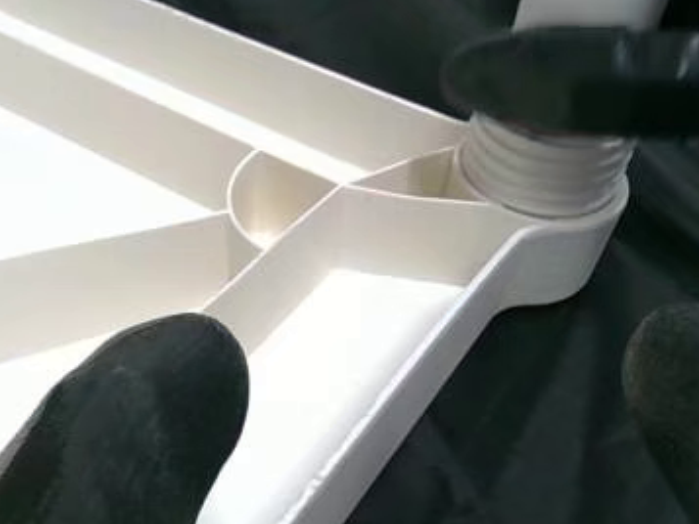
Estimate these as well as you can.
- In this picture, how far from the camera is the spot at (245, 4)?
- 13.8 inches.
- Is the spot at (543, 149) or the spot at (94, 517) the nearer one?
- The spot at (94, 517).
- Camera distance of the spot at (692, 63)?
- 7.3 inches.
